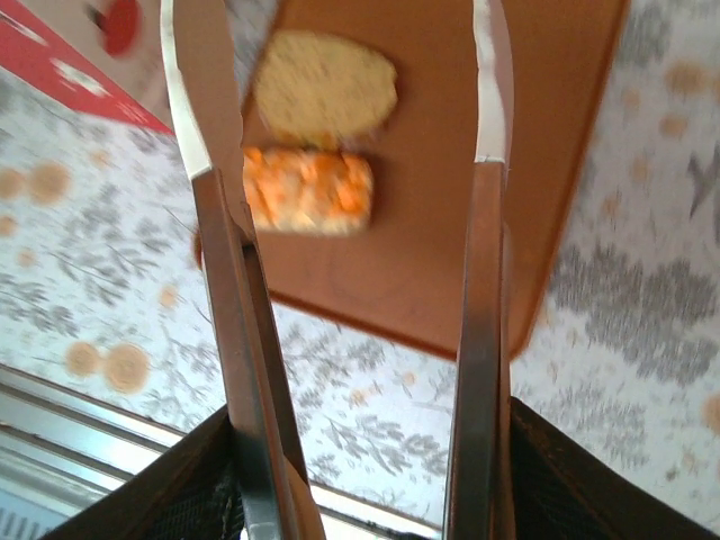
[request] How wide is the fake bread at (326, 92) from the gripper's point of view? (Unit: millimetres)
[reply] I'd put it at 111 mm.
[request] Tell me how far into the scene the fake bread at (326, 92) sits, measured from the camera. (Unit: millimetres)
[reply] It's roughly 333 mm from the lens.
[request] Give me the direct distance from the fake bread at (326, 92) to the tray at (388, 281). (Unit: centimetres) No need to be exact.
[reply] ~15 cm
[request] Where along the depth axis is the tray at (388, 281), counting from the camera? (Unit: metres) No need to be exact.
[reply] Around 0.34 m.
